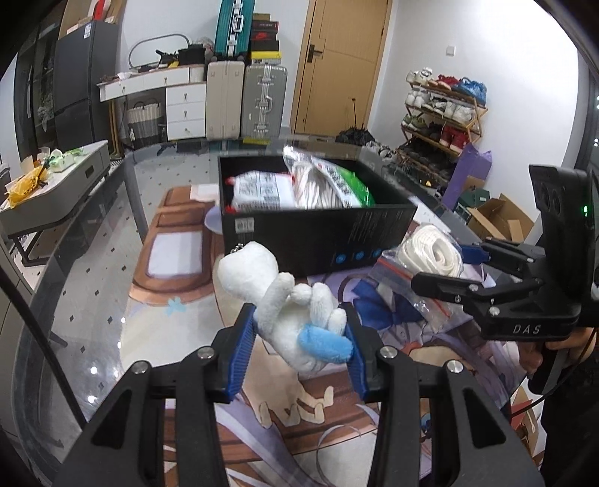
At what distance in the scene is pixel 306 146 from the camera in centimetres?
58.3

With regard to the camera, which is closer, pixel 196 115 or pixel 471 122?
pixel 471 122

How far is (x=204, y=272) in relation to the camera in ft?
0.65

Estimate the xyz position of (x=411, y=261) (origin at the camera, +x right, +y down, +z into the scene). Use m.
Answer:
(0.085, 0.009, 0.159)

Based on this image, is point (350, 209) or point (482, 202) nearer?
point (350, 209)

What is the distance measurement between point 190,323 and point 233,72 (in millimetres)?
1931

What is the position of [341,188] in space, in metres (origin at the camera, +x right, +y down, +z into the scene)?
(0.043, -0.061, 0.224)

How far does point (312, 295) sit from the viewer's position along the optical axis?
0.359 ft

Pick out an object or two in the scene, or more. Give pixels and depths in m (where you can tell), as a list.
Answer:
- green-printed packet (330,180): 0.228 m
- glass bench (93,239)

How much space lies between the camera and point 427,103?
50.94 inches

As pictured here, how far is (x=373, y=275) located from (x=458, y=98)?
179.8 cm

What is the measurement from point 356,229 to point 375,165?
17.49 inches

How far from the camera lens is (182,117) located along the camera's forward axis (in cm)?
151.1

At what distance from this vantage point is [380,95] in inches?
84.04

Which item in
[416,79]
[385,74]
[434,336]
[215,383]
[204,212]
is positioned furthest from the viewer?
[385,74]

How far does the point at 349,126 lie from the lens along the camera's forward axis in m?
2.41

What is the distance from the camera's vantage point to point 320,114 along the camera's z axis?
2.25 m

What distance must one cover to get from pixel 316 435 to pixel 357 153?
647 millimetres
